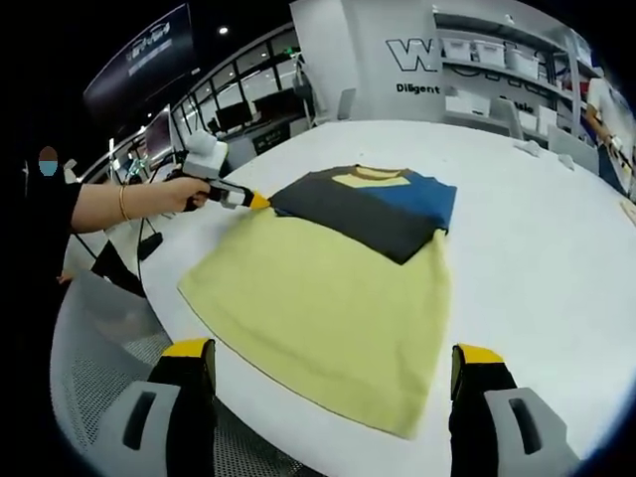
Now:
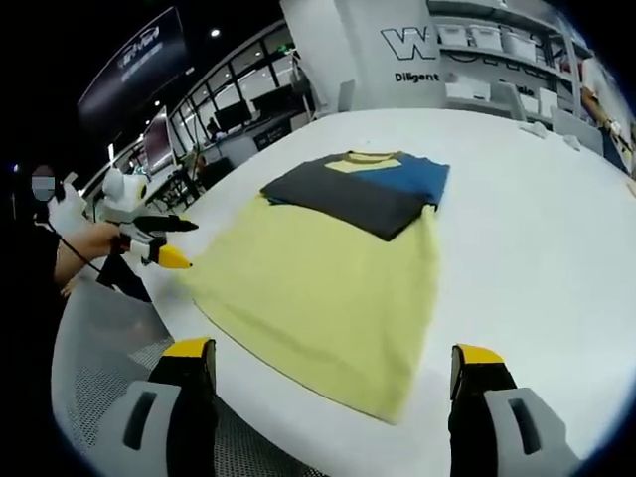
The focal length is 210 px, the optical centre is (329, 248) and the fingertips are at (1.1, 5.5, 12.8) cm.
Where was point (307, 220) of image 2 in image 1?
[315, 235]
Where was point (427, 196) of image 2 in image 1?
[438, 219]
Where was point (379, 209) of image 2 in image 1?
[390, 229]
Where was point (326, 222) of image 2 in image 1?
[335, 239]
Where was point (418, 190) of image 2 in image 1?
[429, 212]
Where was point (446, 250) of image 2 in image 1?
[456, 275]
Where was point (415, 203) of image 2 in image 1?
[427, 226]
